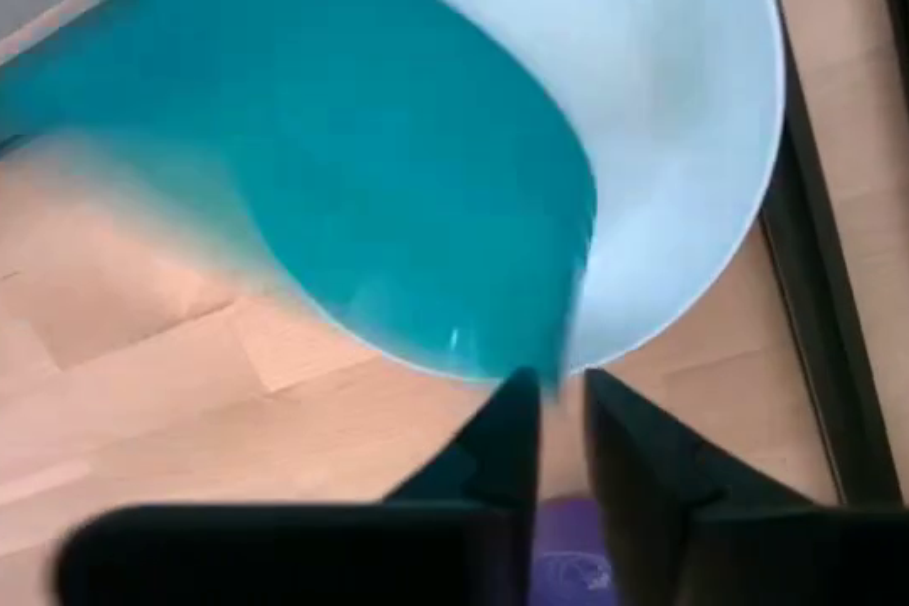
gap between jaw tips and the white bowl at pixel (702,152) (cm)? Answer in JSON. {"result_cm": 10.3}
